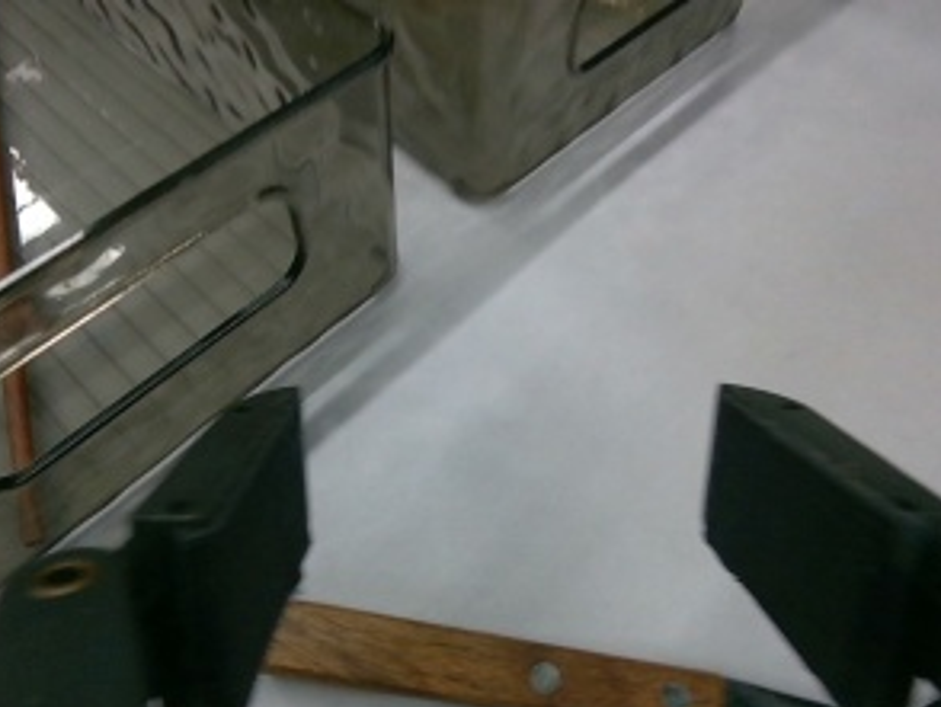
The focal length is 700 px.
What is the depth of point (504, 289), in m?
0.207
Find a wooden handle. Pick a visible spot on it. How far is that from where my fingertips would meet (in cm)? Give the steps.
Where the fingertips would meet: at (513, 430), depth ~ 11.4 cm
Wooden handle: at (344, 647), depth ~ 14.8 cm
Forward = object depth - fingertip depth = 14.8 - 11.4 = 3.4 cm
Right of the fingertips ~ -3.3 cm
Down from the fingertips ~ 4.9 cm
Total distance = sqrt(forward**2 + right**2 + down**2) = sqrt(3.4**2 + (-3.3)**2 + 4.9**2) = 6.8 cm
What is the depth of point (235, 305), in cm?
19.9
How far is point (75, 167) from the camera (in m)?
0.224
